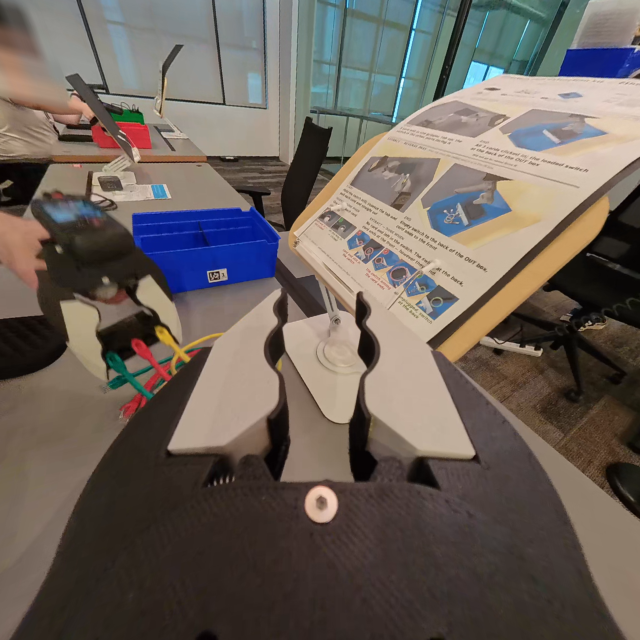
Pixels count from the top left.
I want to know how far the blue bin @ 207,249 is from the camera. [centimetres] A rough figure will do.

53

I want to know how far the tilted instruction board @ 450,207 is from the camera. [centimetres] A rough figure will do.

30

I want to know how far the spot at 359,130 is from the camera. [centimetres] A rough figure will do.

451

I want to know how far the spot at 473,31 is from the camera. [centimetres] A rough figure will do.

467

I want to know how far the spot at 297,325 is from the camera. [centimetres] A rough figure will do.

52

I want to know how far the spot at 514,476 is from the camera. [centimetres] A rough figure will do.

6

